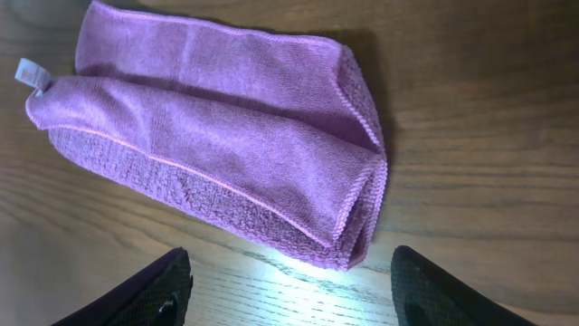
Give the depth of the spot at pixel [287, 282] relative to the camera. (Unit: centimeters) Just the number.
21.0
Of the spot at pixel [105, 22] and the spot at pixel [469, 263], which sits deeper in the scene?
spot at pixel [105, 22]
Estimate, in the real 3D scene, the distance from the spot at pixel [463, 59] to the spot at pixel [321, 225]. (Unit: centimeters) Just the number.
11.7
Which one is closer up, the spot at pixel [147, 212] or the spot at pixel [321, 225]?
spot at pixel [321, 225]
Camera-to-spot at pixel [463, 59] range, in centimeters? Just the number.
15.4
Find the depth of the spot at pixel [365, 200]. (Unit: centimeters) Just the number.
16.7
